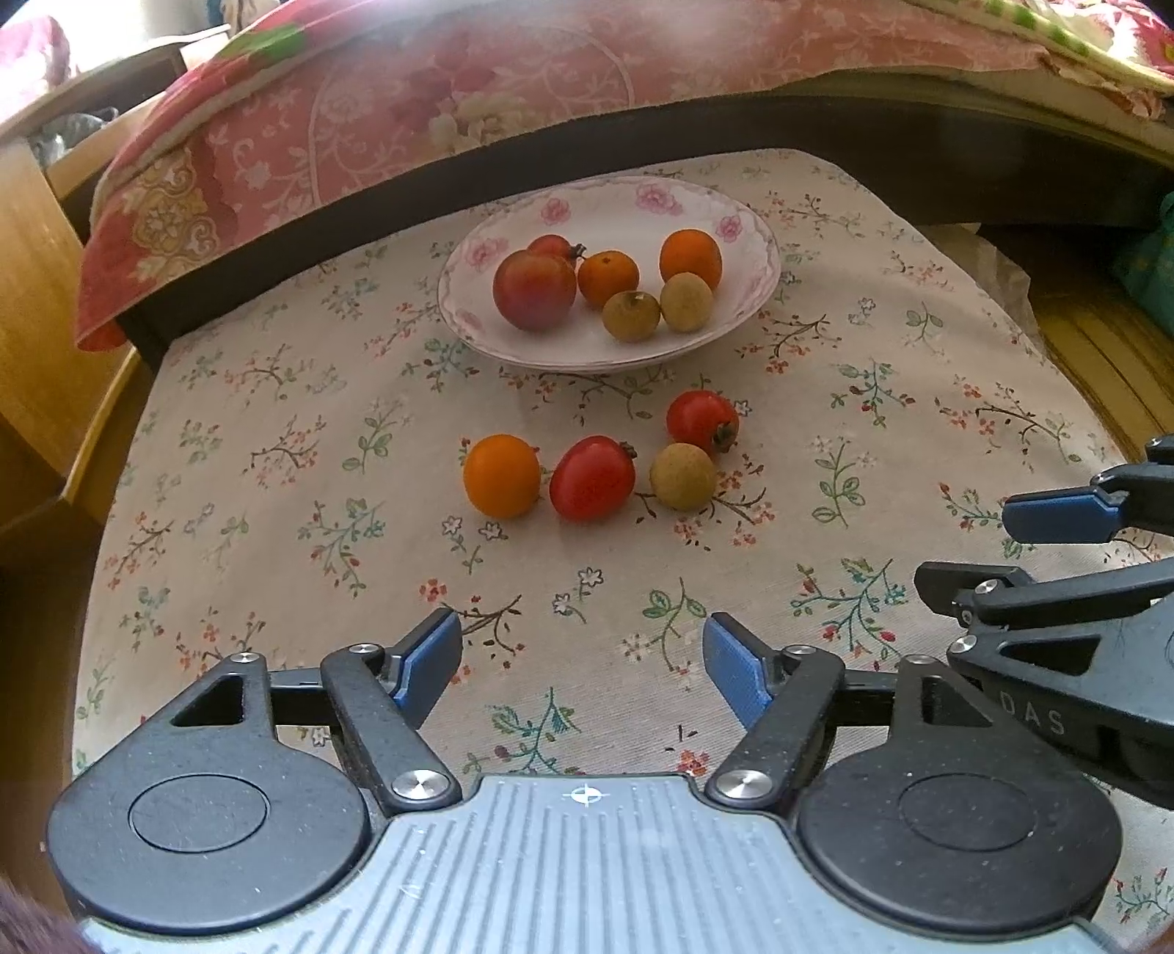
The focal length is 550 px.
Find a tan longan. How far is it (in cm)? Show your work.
Position in the image: (683, 475)
Edge pixels: (653, 462), (714, 493)
Size in the image = √((714 − 653)² + (493 − 462)²) = 68 px
True size ≈ 2.7 cm
Depth = focal length × true size ÷ size in the image = 550 × 2.7 ÷ 68 = 21.8 cm
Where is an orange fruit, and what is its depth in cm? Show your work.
Position in the image: (501, 475)
Edge pixels: (501, 434), (501, 519)
Size in the image = 519 − 434 = 85 px
True size ≈ 3.4 cm
Depth = focal length × true size ÷ size in the image = 550 × 3.4 ÷ 85 = 22.0 cm
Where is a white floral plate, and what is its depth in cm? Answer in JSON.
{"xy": [756, 243], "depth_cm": 26.5}
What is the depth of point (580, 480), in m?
0.208
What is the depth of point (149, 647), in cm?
20.8
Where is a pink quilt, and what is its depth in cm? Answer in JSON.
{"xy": [441, 96], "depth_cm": 30.9}
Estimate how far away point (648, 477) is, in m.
0.230
